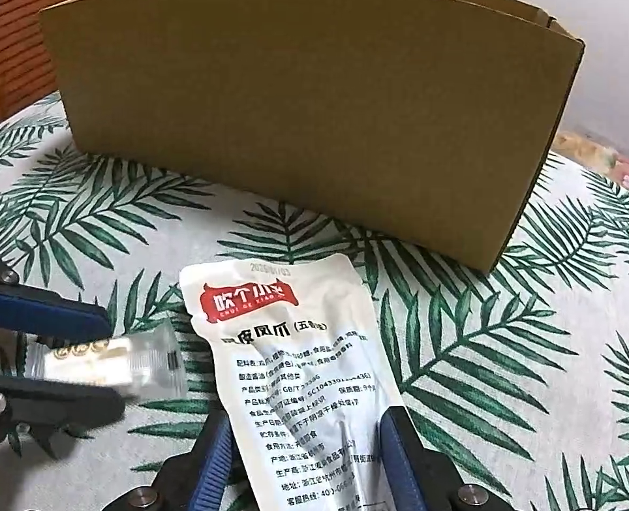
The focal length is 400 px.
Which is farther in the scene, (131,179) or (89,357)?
(131,179)

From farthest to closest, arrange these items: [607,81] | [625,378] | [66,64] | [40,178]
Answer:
[607,81], [40,178], [66,64], [625,378]

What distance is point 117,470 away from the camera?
0.11 metres

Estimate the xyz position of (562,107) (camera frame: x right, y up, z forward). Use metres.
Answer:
(0.092, 0.060, 0.124)

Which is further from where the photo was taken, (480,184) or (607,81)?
(607,81)

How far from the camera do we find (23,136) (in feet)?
1.02

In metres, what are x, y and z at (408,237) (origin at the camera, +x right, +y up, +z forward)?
(0.047, 0.010, 0.201)

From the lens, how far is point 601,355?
15.8cm

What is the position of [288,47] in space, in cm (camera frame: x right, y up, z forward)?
(-1.0, 9.0, 15.6)

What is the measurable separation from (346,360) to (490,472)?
6.9cm

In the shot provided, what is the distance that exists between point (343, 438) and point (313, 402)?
0.02 m

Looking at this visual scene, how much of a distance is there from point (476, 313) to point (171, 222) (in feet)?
0.53

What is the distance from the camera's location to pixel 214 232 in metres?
0.20

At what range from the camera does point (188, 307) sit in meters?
0.15

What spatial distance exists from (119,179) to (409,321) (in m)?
0.20

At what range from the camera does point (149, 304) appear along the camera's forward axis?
16.8cm

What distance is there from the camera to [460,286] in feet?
0.61

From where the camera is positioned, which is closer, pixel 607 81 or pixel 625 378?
pixel 625 378

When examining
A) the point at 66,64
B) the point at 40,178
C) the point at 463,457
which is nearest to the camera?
the point at 463,457

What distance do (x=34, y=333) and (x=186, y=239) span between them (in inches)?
3.60

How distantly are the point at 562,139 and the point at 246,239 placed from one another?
111.5 centimetres

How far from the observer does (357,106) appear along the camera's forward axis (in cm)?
16.4

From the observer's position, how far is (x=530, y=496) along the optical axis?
0.11m
